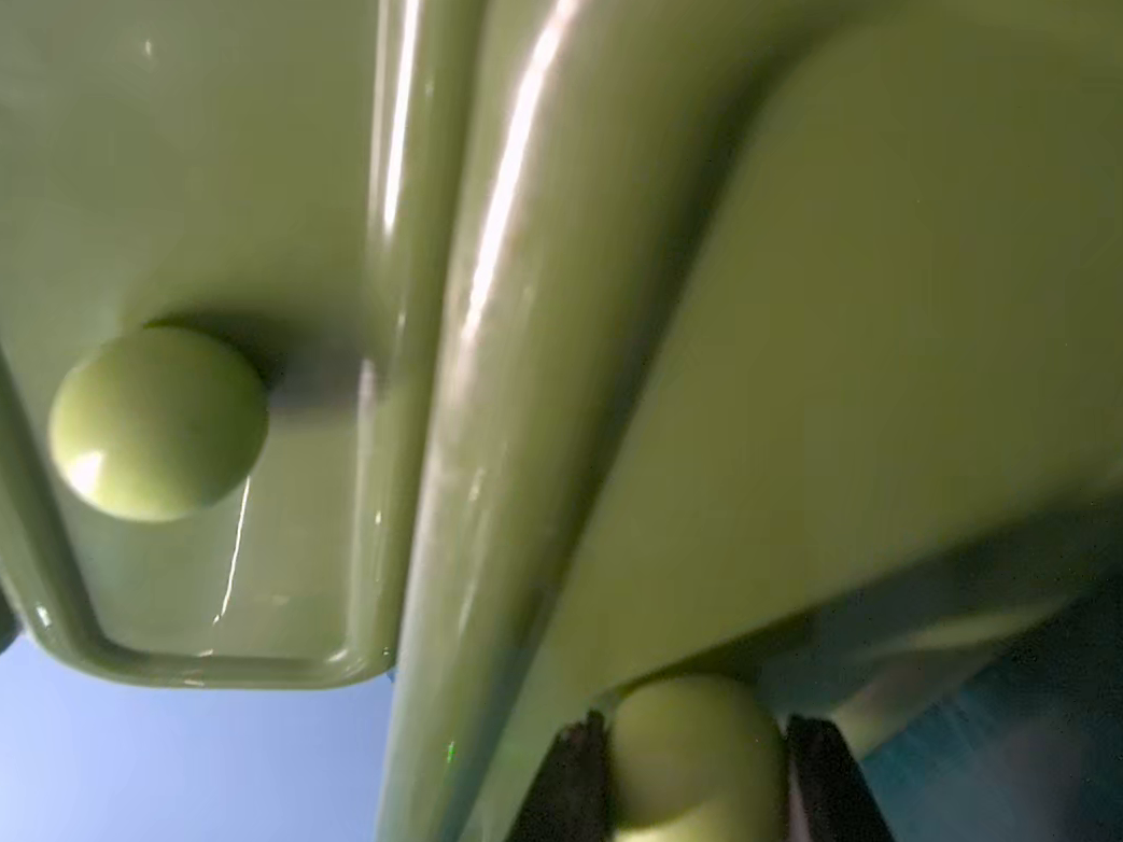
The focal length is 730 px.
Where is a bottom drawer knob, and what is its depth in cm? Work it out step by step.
Location: (697, 791)
Endpoints: (612, 790), (785, 788)
Apparent size = √((785 - 612)² + (790 - 788)²) = 173 px
Physical size ≈ 2.0 cm
Distance = focal length · physical size / apparent size = 730 · 2.0 / 173 = 8.4 cm
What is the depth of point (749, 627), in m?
0.08
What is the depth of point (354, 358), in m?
0.10
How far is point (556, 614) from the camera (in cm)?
7.8
